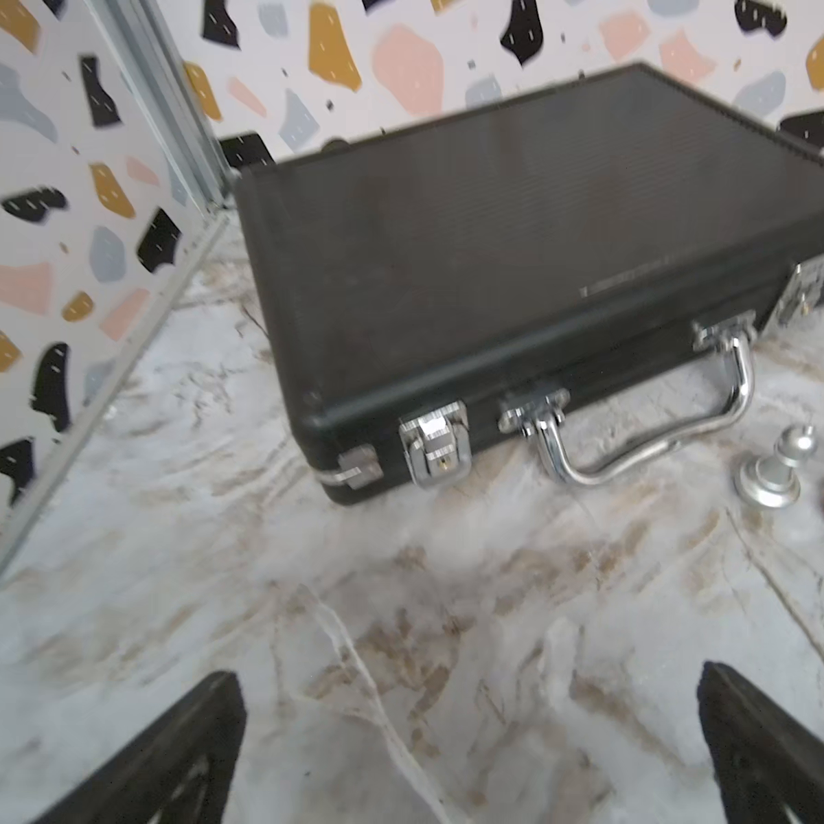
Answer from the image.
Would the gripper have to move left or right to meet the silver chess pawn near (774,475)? Right
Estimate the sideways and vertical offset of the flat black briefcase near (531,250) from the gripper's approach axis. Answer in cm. Right 2.8 cm and up 6.1 cm
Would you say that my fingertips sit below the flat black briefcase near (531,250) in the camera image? Yes
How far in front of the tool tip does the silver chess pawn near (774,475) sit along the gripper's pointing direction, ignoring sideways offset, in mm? 103 mm
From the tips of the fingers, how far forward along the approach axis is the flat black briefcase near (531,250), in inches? 6.3 in
